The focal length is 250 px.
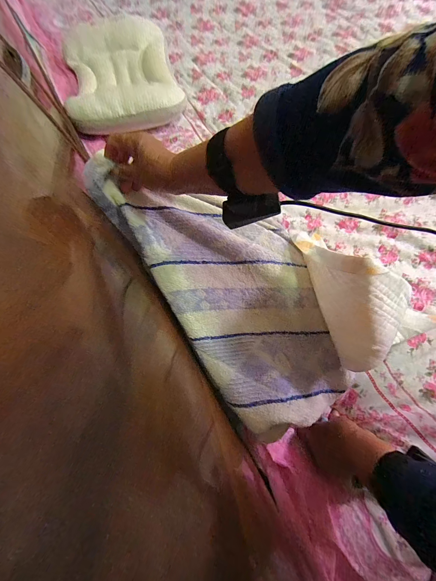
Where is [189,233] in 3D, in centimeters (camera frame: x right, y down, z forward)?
(-4.3, -8.7, 37.5)

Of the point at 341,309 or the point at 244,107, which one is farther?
the point at 244,107

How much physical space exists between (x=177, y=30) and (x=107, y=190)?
78.1 cm

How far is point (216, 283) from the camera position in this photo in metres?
0.37

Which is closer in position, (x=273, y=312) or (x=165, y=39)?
(x=273, y=312)

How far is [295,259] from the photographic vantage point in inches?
16.10

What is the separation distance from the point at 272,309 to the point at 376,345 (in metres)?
0.14

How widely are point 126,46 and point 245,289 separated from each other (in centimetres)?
79.9

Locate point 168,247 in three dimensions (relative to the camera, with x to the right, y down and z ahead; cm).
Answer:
(-7.2, -6.4, 36.0)

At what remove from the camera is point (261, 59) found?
71.3 cm

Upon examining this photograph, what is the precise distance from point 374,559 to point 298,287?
0.38m

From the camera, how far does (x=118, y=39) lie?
26.53 inches

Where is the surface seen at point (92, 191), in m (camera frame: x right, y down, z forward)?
(-0.170, -0.135, 0.334)

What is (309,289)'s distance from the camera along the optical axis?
0.38 m

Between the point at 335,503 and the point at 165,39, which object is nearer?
the point at 335,503

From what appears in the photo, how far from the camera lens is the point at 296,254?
16.33 inches

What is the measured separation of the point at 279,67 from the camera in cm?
69.8

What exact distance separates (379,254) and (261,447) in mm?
429

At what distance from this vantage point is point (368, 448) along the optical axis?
1.281 ft

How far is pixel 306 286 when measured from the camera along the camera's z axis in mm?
384

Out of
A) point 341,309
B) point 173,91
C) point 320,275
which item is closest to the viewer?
point 341,309

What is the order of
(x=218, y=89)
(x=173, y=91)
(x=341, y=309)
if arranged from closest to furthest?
(x=341, y=309) → (x=173, y=91) → (x=218, y=89)

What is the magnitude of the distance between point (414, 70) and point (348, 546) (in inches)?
20.29
